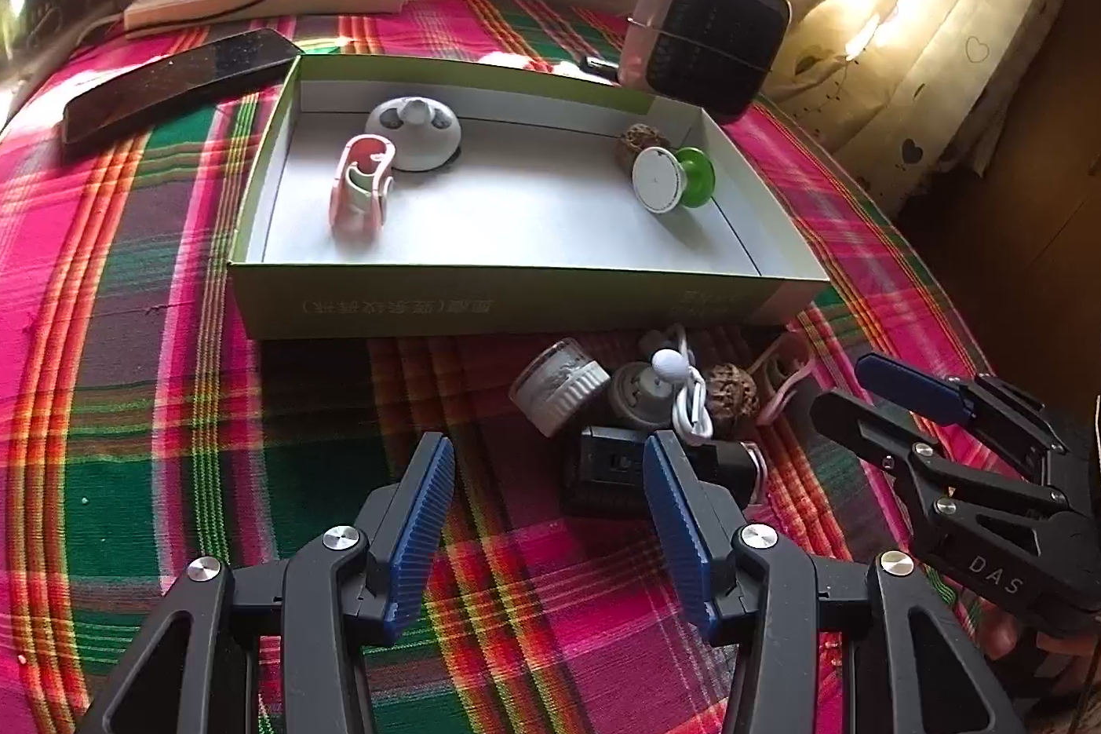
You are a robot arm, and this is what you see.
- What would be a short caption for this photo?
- Sorting small items on plaid cloth
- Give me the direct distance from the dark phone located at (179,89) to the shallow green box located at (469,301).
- The direct distance between the dark phone located at (179,89) and the shallow green box located at (469,301) works out to 220 mm.
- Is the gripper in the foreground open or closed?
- Open, holding nothing
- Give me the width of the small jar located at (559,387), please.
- To fit around the small jar located at (559,387), the fingers should spread 25 mm.
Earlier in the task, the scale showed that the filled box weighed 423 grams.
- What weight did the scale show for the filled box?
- The scale showed 423 grams.
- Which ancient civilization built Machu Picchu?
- Machu Picchu was built by the Inca civilization.
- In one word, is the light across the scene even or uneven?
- Uneven
